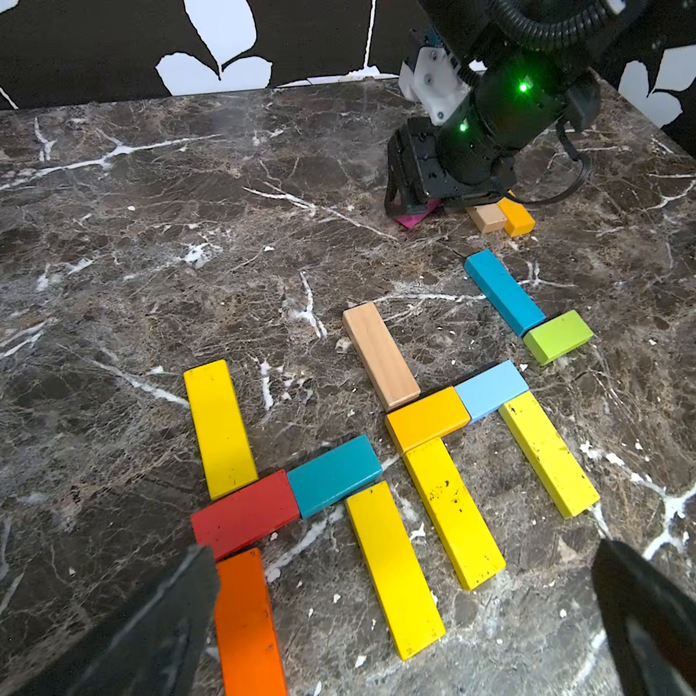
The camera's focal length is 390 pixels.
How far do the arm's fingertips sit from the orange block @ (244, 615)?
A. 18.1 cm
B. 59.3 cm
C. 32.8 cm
A
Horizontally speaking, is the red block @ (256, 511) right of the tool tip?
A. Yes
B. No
B
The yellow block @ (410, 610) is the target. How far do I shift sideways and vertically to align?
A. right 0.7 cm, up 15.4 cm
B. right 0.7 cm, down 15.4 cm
B
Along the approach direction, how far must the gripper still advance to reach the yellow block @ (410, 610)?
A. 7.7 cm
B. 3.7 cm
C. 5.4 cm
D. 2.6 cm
A
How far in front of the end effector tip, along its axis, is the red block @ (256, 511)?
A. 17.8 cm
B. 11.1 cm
B
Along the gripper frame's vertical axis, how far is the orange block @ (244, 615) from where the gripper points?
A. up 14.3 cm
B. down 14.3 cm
B
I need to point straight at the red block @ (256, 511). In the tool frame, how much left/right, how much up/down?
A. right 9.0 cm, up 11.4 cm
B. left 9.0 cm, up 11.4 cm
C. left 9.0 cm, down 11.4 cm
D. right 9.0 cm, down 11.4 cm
C
